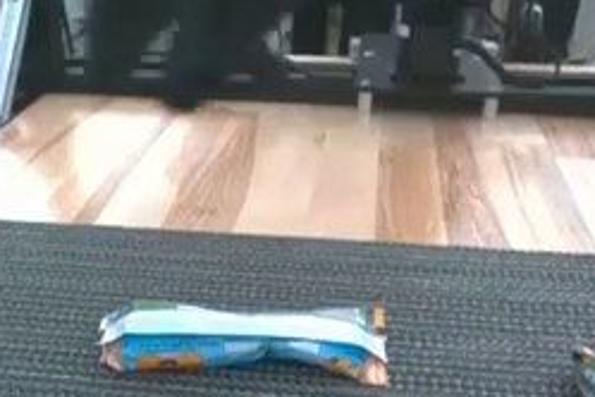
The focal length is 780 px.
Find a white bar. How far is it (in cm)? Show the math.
Position in the image: (242, 345)
Opposite edges: (98, 338), (385, 347)
Span in pixels = √((385 - 98)² + (347 - 338)²) = 287 px
True span ≈ 13.0 cm
Depth = focal length · true span / span in pixels = 780 · 13.0 / 287 = 35.3 cm
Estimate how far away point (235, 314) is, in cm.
36.1
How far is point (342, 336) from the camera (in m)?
0.345
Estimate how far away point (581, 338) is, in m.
0.376
